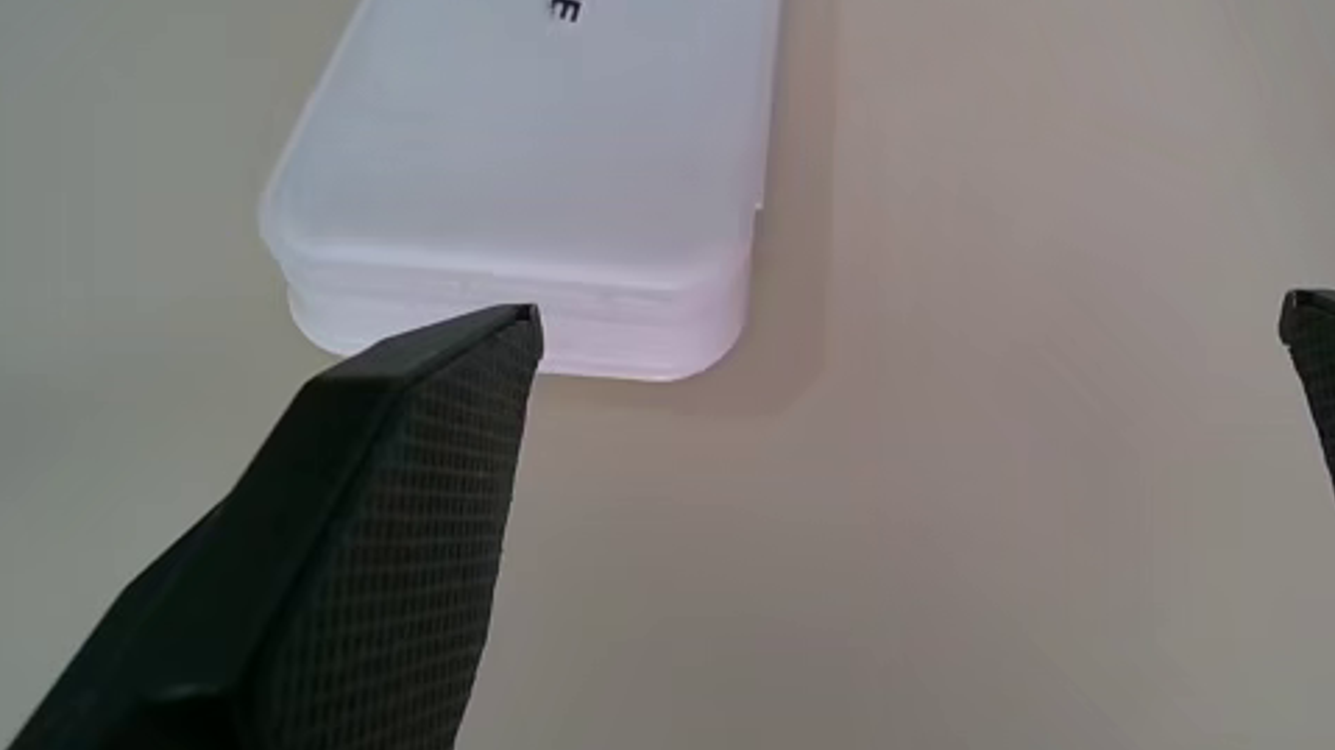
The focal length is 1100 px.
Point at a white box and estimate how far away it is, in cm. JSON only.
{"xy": [611, 48], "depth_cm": 19.9}
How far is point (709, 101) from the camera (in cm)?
19.4
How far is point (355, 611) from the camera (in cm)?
6.4
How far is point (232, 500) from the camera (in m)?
0.064
